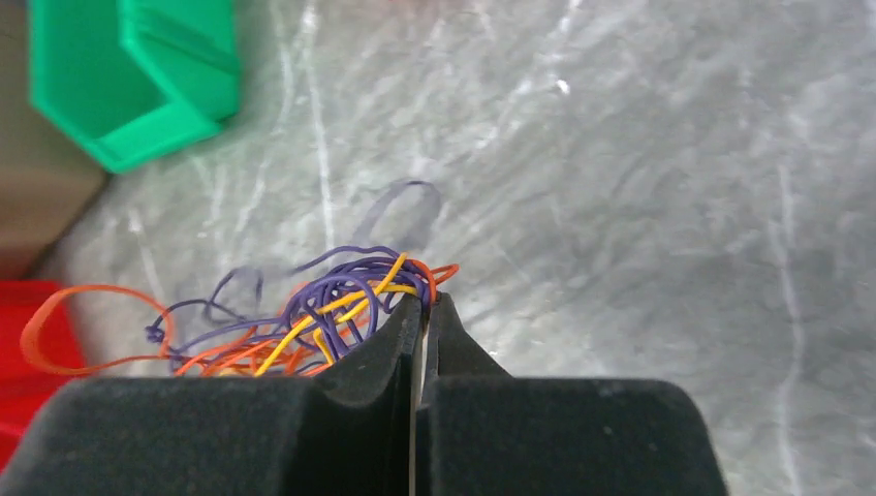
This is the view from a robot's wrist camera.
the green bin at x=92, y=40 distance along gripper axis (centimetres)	25.3
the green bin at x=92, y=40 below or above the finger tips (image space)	above
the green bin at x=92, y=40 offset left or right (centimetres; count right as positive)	-26.4
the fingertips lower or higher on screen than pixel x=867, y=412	higher
